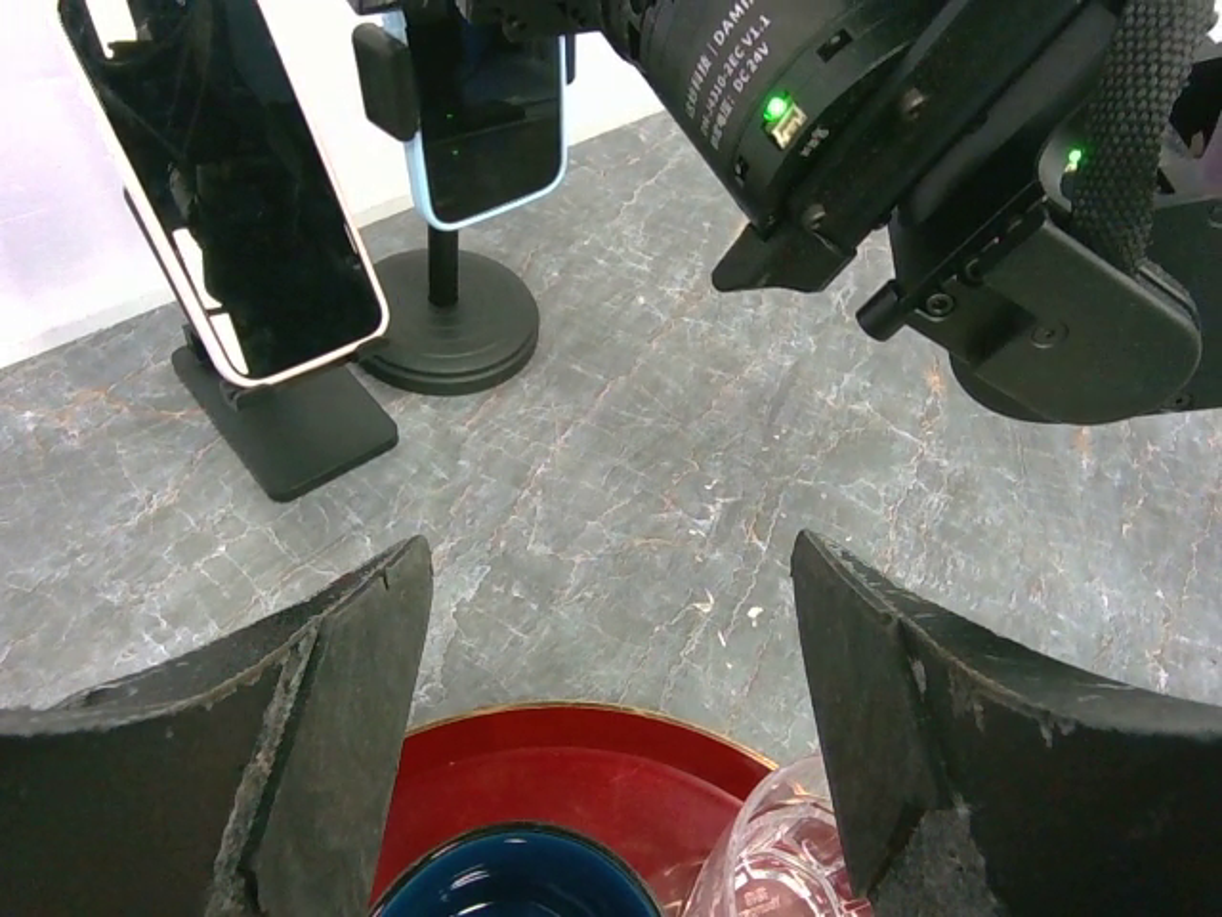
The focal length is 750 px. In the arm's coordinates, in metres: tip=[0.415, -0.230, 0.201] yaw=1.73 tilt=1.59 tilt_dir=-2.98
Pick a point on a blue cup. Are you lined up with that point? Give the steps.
Blue cup: at (506, 870)
Spot straight below the gripper: (557, 816)
Gap right in the image ~ -0.017 m
Gap up in the image ~ -0.035 m
Image right, in the arm's axes = (cos(yaw), sin(yaw)) = (cos(1.73), sin(1.73)) = (-0.159, 0.987)
Image up, in the arm's axes = (-sin(yaw), cos(yaw)) = (-0.987, -0.159)
Move = gap right * image right + gap up * image up = -0.017 * (-0.159, 0.987) + (-0.035) * (-0.987, -0.159) = (0.037, -0.011) m
Goal = tip + move = (0.415, -0.230) + (0.037, -0.011) = (0.452, -0.241) m
Length of the move = sqrt(0.037**2 + (-0.011)**2) = 0.039 m
Lined up (within 0.02 m)? 0.039 >= 0.02, so no
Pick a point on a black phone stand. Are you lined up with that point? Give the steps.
Black phone stand: at (298, 434)
Spot straight below the gripper: (557, 816)
Gap right in the image ~ -0.140 m
Gap up in the image ~ 0.168 m
Image right, in the arm's axes = (cos(yaw), sin(yaw)) = (cos(1.73), sin(1.73)) = (-0.159, 0.987)
Image up, in the arm's axes = (-sin(yaw), cos(yaw)) = (-0.987, -0.159)
Move = gap right * image right + gap up * image up = -0.140 * (-0.159, 0.987) + 0.168 * (-0.987, -0.159) = (-0.144, -0.165) m
Goal = tip + move = (0.415, -0.230) + (-0.144, -0.165) = (0.271, -0.395) m
Length of the move = sqrt((-0.144)**2 + (-0.165)**2) = 0.219 m
Lined up (within 0.02 m)? 0.219 >= 0.02, so no
